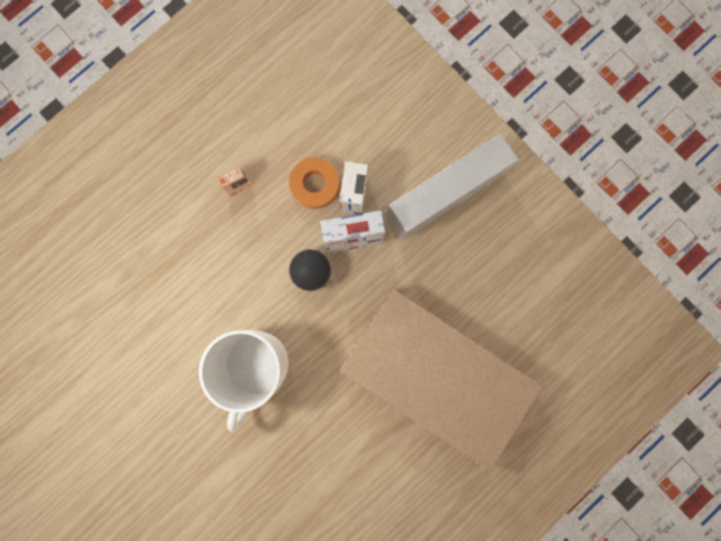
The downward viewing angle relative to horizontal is 85°.
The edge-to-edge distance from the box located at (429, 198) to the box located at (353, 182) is 34 mm.
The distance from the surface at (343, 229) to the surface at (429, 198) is 124 mm.
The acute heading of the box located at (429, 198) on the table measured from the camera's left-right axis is 33°.
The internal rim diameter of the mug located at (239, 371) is 89 mm.
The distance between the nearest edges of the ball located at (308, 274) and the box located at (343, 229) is 7 mm.
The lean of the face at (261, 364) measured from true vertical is 90°.
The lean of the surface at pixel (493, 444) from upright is 90°.
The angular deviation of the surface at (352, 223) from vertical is 90°.
